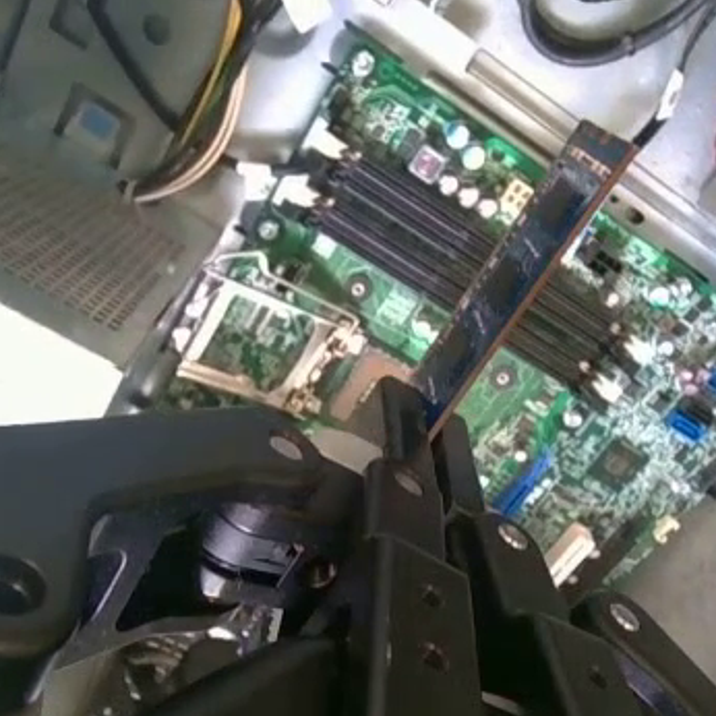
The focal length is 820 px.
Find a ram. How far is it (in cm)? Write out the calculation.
Position in the image: (532, 255)
Edges: (425, 399), (611, 136)
Apparent size = sqrt((611 - 425)**2 + (399 - 136)**2) = 322 px
Actual size ~ 5.6 cm
Depth = focal length * actual size / apparent size = 820 * 5.6 / 322 = 14.3 cm
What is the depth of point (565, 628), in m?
0.097
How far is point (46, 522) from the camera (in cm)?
7.8
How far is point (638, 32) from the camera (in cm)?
29.9
